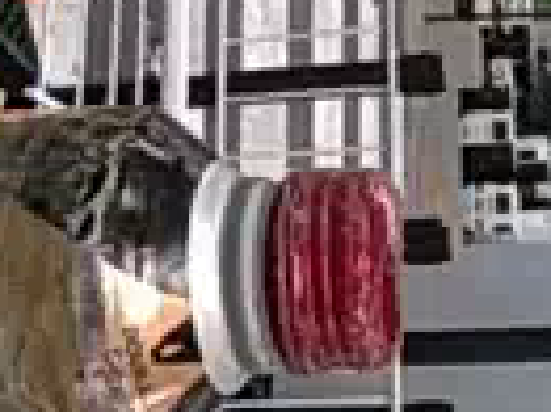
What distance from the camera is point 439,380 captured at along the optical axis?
199.6cm

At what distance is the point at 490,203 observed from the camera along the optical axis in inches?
344.72

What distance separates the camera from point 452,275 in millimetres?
2050

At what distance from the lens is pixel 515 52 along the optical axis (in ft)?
30.270
